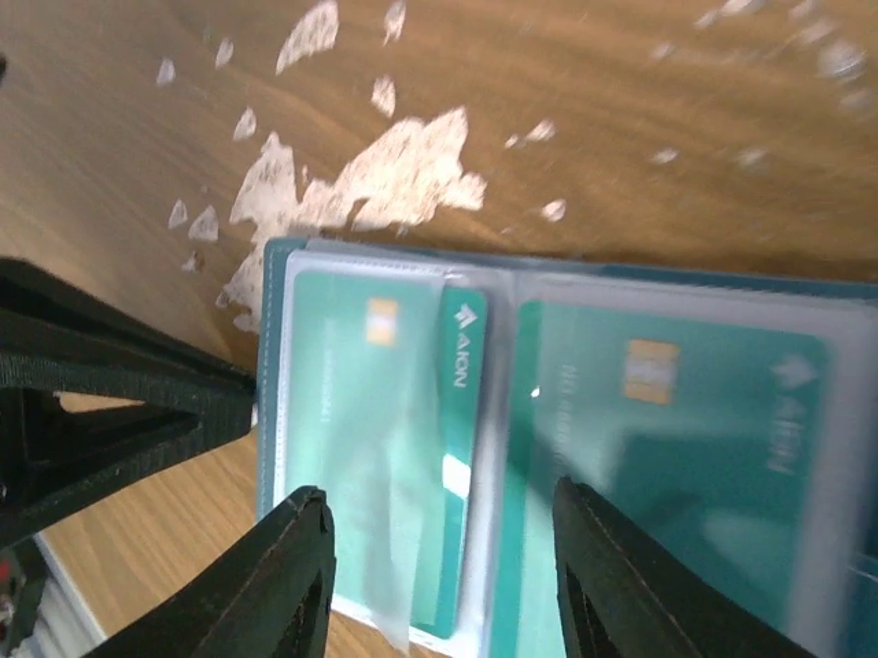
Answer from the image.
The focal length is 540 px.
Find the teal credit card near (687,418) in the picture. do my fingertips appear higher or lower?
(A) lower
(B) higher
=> A
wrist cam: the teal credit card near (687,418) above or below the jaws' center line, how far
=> 0.7 in up
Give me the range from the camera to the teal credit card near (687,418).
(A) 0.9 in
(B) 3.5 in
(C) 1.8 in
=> B
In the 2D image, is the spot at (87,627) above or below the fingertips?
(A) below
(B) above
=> A
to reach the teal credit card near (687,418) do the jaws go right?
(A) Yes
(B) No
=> A
